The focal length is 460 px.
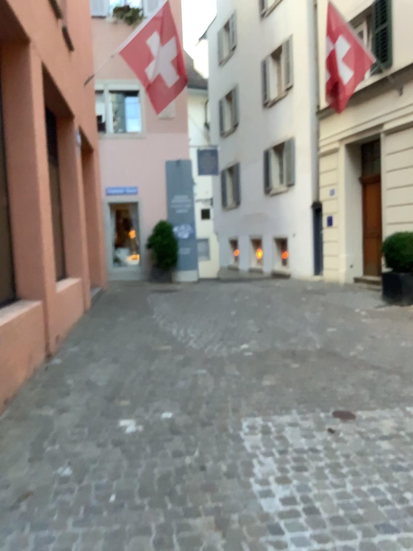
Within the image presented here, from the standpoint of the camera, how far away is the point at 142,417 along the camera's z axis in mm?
3285

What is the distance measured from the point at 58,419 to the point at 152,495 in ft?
3.90

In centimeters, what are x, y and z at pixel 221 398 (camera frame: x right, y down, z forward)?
(13, 104, 372)

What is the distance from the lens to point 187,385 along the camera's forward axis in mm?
3990

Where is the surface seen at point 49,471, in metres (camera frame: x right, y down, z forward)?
(-0.86, 1.11, 2.53)

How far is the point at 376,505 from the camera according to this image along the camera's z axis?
231 cm

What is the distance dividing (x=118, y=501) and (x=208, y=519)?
0.45 metres

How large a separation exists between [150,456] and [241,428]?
0.72m

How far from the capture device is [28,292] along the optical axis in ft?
14.6

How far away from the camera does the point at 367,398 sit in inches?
152

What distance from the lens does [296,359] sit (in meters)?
4.89

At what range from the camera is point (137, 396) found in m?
3.70

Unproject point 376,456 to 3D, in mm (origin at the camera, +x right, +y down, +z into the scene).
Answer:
(1055, 1153, 2844)

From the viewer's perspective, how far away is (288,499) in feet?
7.66

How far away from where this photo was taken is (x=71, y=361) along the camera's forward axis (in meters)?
4.58
